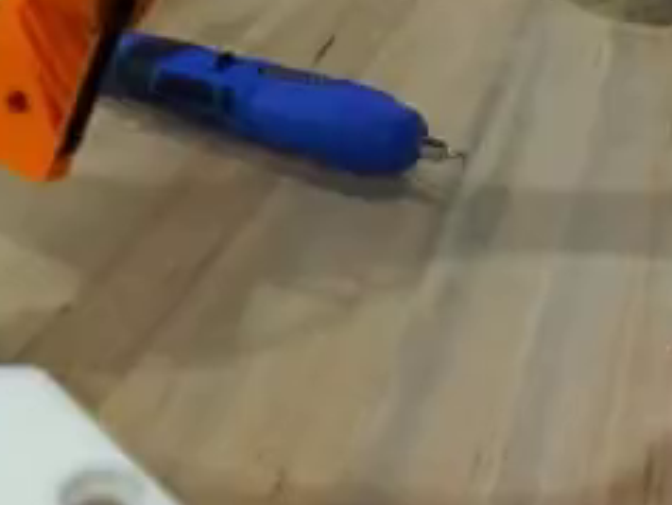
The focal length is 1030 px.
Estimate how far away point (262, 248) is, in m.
0.494
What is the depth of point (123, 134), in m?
0.575
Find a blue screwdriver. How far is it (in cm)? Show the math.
Location: (321, 117)
Edge pixels: (273, 149), (297, 73)
Apparent size = sqrt((297 - 273)^2 + (149 - 73)^2) = 80 px
Physical size: about 4.2 cm
Distance = focal length * physical size / apparent size = 1030 * 4.2 / 80 = 54.1 cm
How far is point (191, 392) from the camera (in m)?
0.407
